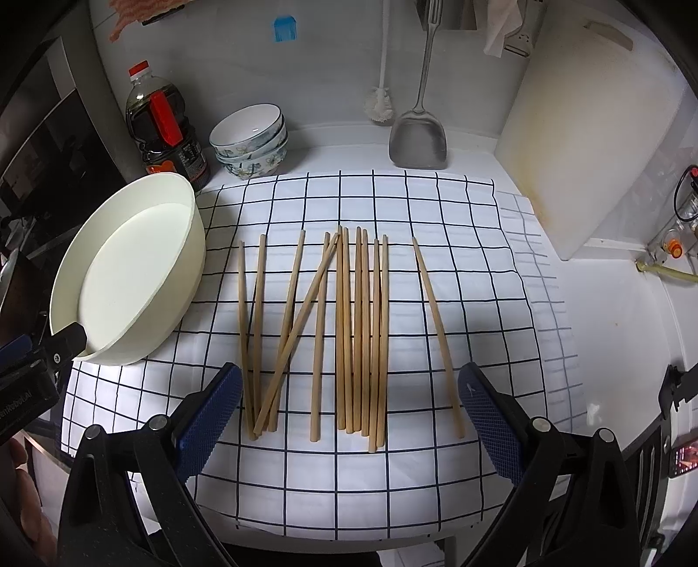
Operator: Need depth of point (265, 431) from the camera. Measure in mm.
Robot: 226 millimetres
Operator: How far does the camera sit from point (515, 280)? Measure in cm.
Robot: 29.9 centimetres
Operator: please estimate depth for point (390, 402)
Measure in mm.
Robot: 242 millimetres
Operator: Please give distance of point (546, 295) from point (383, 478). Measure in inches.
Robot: 11.9 inches
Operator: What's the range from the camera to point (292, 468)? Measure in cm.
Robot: 21.0 centimetres
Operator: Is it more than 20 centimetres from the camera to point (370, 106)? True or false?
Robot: true
